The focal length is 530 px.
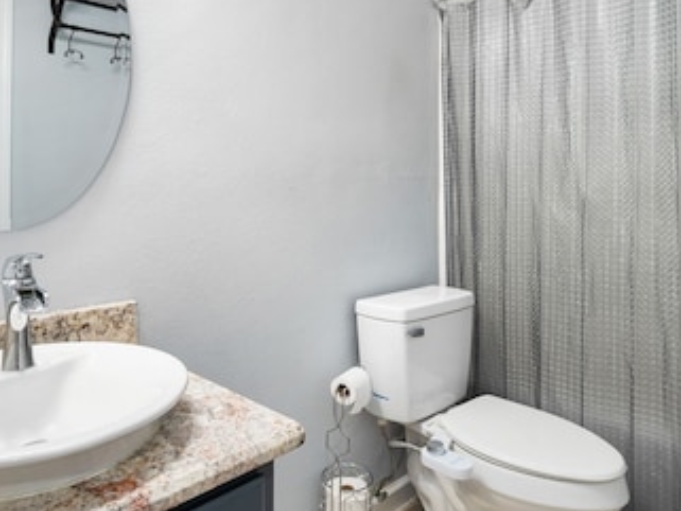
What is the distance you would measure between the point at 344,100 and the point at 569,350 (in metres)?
1.05

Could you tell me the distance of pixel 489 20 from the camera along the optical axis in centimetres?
179

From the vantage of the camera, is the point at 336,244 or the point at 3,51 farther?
the point at 336,244

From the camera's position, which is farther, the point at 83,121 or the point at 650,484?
the point at 650,484

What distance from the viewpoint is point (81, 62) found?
3.34ft

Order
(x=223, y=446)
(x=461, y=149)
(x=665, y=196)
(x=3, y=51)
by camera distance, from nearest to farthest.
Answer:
(x=223, y=446) → (x=3, y=51) → (x=665, y=196) → (x=461, y=149)

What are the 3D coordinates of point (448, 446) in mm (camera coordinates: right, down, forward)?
(281, 498, 1521)

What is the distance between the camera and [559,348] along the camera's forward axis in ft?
5.88

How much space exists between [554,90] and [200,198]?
3.89 feet

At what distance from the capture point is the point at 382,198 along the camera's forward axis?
1.77 metres

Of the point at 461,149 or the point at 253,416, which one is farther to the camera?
the point at 461,149

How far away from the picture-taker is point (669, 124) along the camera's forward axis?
1545 mm

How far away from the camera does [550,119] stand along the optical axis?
1720mm

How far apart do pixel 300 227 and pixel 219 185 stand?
296 mm

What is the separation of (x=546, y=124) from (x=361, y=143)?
0.60 m

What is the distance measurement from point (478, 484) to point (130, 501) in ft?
3.45

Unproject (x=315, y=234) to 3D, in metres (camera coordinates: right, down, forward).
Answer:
(-0.08, -0.07, 1.55)

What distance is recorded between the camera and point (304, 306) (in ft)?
5.06

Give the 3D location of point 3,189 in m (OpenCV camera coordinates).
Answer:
(-0.63, -0.13, 0.95)

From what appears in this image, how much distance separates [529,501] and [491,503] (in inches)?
4.7

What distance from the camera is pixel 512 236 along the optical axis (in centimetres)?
184

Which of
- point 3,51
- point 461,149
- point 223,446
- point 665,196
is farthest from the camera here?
point 461,149

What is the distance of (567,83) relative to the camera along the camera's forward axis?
5.52ft
